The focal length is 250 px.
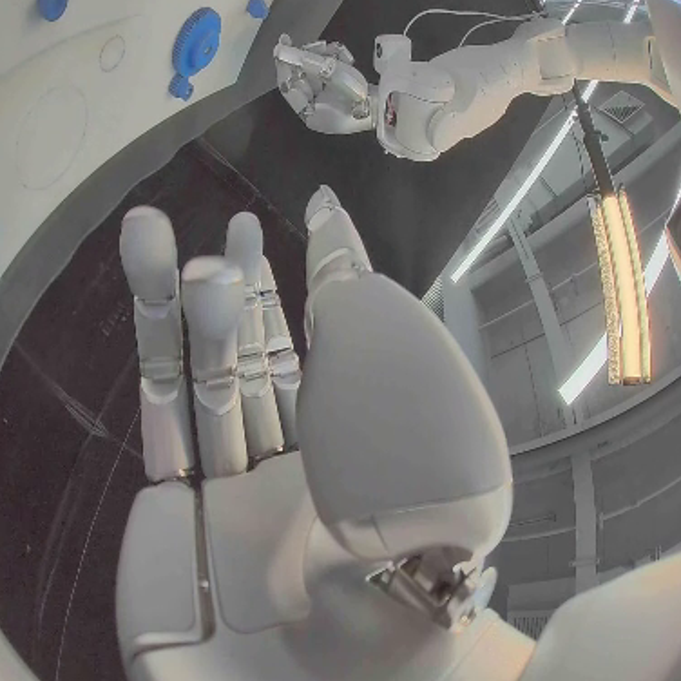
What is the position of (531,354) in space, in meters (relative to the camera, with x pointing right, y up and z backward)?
(2.089, -0.178, -2.230)

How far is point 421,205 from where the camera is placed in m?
1.134

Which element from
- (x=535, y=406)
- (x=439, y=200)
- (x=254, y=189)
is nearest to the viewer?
(x=254, y=189)

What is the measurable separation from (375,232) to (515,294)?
2.291m

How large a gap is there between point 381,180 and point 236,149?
25.64 inches

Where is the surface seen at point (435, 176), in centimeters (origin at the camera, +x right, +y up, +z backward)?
(48.5, 64.2, -105.5)

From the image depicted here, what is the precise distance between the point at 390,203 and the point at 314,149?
42.7cm

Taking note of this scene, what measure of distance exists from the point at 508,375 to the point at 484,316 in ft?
2.160

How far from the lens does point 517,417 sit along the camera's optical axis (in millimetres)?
2081

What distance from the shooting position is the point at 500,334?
253.9 cm

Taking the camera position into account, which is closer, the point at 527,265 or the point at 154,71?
the point at 154,71

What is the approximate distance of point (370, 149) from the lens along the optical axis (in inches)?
36.96

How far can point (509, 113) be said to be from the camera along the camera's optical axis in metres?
0.875

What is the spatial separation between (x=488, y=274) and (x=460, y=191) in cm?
184.5

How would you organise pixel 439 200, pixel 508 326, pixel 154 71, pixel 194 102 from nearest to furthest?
pixel 154 71 < pixel 194 102 < pixel 439 200 < pixel 508 326

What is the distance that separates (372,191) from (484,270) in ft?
7.280

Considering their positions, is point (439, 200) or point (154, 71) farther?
point (439, 200)

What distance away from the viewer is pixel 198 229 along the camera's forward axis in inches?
25.43

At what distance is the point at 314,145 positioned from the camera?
87.8 cm

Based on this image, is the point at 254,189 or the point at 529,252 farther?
the point at 529,252

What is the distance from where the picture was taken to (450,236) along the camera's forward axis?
126.2 cm

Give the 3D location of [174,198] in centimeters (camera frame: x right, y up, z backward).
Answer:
(-50.7, 33.6, -58.6)

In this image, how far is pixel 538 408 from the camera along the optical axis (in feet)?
6.374
